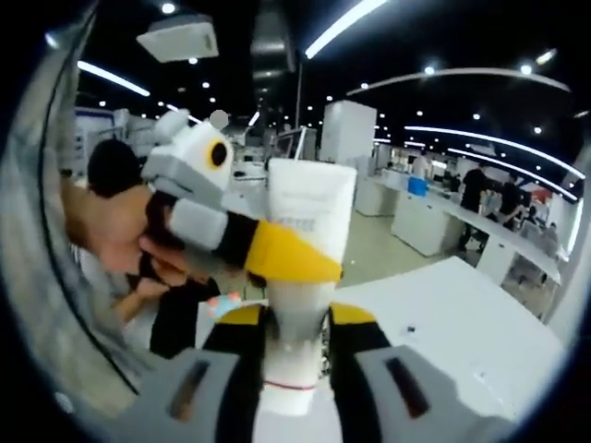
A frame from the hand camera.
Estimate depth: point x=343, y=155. about 13.9 ft
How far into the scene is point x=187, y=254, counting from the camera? about 0.4 ft
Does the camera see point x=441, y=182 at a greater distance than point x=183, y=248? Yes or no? yes
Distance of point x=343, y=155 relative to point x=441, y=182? about 10.6 ft
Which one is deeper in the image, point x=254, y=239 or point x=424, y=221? point x=424, y=221
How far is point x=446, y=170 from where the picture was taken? about 14.9 ft
